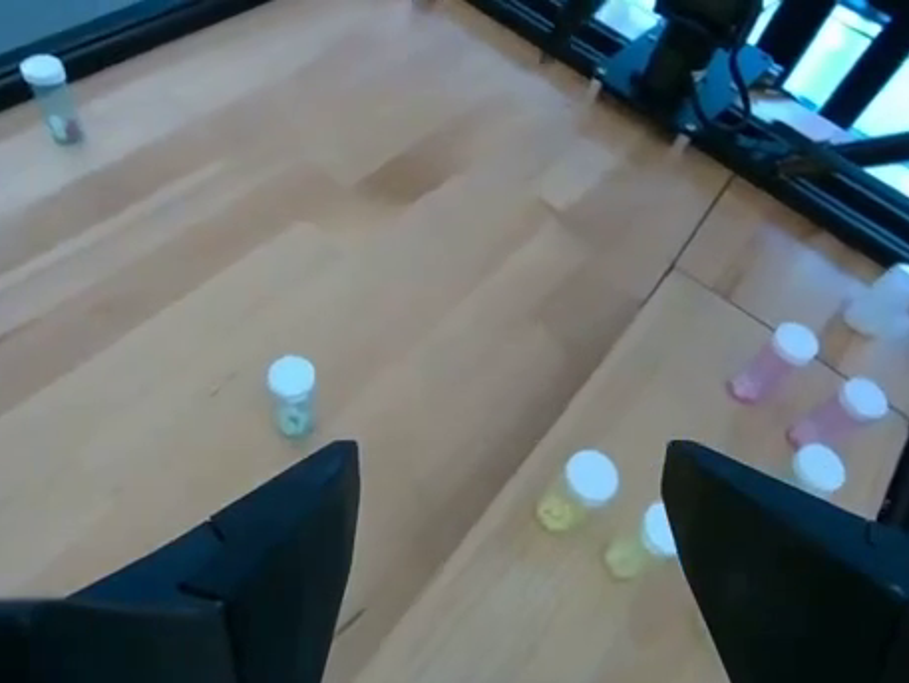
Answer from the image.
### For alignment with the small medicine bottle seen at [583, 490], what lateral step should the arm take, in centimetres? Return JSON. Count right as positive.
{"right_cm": 5.5}

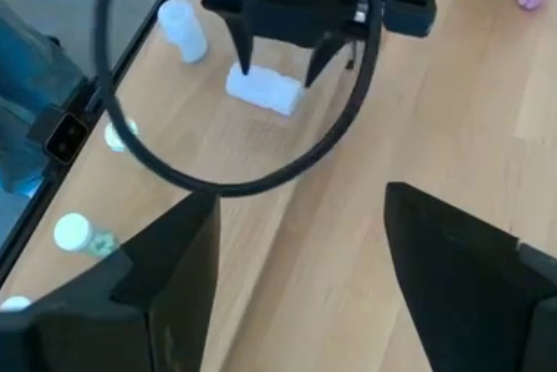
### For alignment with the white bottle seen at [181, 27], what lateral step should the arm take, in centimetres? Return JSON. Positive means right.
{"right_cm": -8.3}

